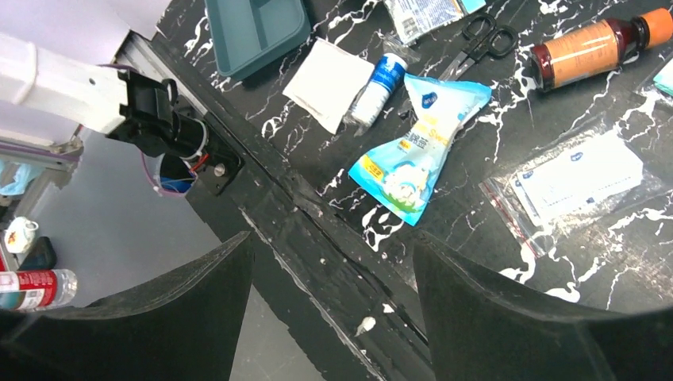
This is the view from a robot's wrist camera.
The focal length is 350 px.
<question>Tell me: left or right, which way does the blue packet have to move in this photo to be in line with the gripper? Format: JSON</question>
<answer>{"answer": "left"}</answer>
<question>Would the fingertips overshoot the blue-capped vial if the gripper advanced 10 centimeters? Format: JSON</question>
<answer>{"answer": false}</answer>
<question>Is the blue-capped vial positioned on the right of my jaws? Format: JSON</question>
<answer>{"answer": true}</answer>
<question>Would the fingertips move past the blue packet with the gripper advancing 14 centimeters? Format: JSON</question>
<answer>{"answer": false}</answer>
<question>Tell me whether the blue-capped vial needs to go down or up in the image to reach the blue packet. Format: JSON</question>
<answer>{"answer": "down"}</answer>
